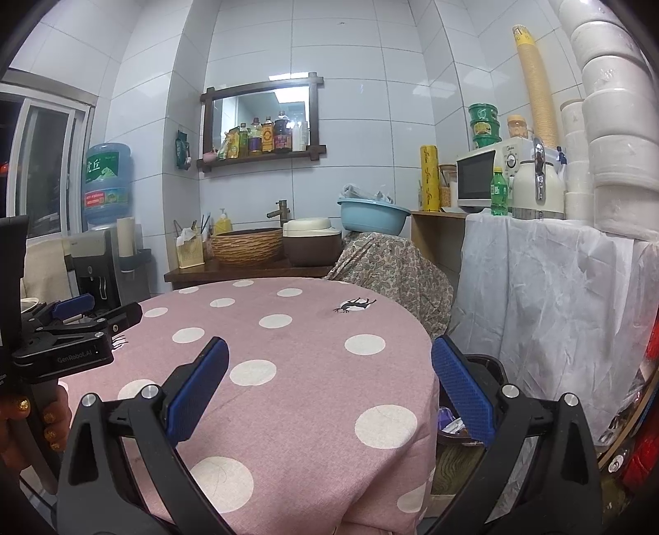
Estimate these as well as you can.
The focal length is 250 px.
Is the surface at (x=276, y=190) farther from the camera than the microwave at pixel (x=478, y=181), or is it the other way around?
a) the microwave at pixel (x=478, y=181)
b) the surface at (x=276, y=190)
b) the surface at (x=276, y=190)
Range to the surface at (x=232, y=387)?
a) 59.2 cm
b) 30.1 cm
b) 30.1 cm
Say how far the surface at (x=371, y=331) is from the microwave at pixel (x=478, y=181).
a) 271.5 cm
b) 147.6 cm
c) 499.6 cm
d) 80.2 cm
d) 80.2 cm
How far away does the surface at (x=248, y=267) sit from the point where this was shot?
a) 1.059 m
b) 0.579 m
a) 1.059 m
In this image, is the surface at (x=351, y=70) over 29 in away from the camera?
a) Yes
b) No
a) Yes
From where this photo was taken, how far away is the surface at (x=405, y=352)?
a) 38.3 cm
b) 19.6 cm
a) 38.3 cm
